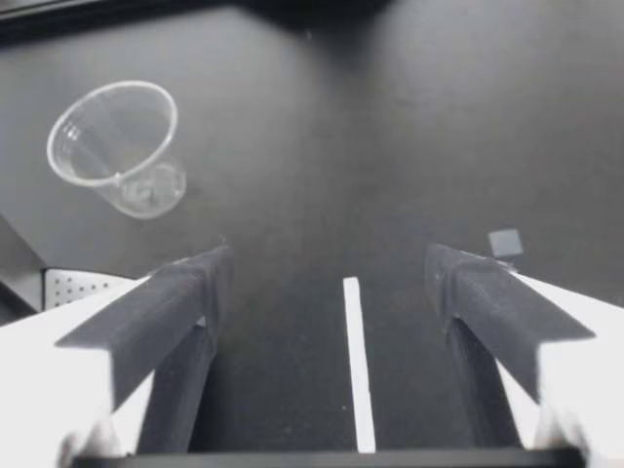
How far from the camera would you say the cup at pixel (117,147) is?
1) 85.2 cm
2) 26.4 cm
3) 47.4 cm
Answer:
3) 47.4 cm
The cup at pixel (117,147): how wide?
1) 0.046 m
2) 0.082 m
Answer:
2) 0.082 m
